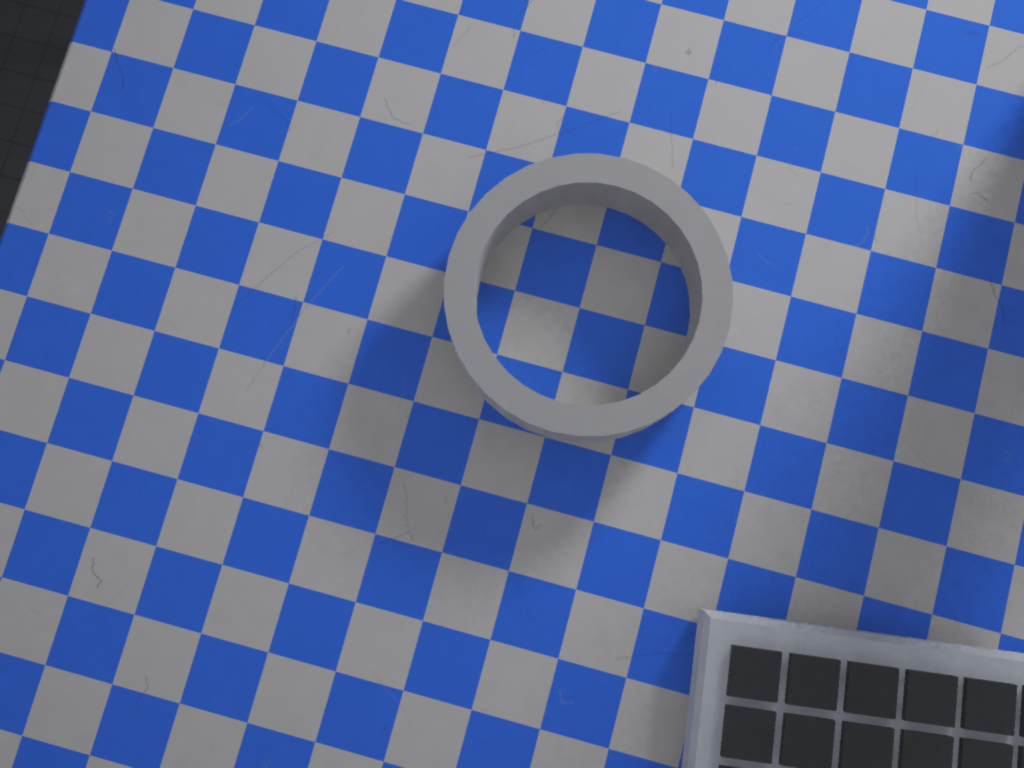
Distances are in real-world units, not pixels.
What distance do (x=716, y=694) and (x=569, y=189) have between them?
17.5cm

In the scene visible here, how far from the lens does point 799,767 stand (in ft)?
1.07

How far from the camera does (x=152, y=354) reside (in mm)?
361

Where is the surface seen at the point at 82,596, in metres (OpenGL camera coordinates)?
(-0.147, -0.073, -0.349)

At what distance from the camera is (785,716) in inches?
12.88

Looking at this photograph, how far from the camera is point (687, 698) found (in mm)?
344

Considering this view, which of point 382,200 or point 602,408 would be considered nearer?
point 602,408

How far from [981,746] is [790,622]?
0.07 meters

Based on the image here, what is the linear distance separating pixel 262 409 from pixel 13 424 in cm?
8.7

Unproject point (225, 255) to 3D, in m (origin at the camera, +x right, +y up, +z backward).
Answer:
(-0.103, 0.046, -0.366)

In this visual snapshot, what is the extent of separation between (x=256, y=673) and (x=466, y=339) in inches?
5.27

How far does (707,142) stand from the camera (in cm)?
37.2

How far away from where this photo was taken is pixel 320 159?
0.37 m

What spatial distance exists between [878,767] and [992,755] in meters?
0.04

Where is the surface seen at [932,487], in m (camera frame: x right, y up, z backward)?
(0.146, -0.036, -0.354)

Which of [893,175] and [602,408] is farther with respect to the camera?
[893,175]

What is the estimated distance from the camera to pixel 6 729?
34.3 cm

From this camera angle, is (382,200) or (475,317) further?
(382,200)

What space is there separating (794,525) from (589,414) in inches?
3.32

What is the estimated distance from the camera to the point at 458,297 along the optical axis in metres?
0.34

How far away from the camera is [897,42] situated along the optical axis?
377 mm
